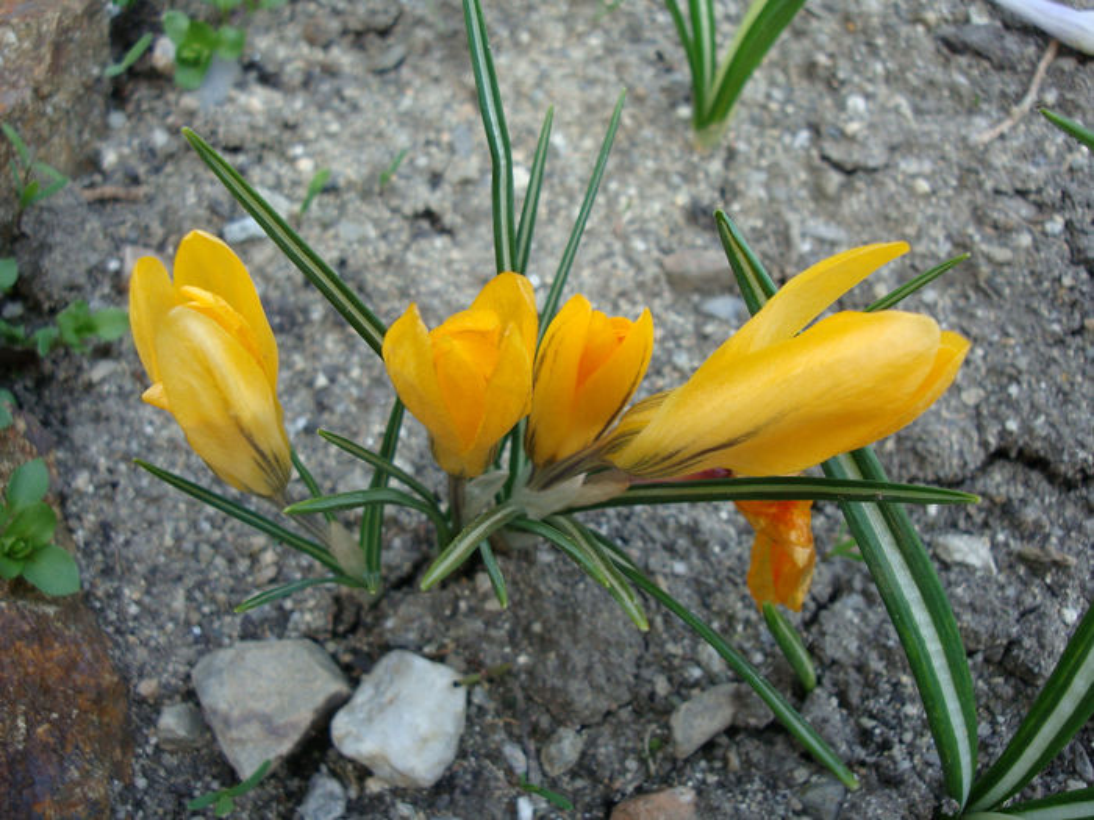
What gripper opening do I need for the small rock at 266,697? 1.5 cm
So which is further, the yellow crocus flower at 794,383 or the green seedling at 228,794? the green seedling
Regardless of distance from the camera, is the green leaf at 780,491 or the green seedling at 228,794 bigger? the green leaf
Depth-wise, the green leaf at 780,491 or the small rock at 266,697: which comes first? the green leaf
What would you say the width of the white stone at 403,720 is? 1.5 cm
The yellow crocus flower at 794,383 less wide than 3.7 cm? Return a boolean. true
What's the actual width across the narrow grass-like leaf at 894,577? 0.6 cm
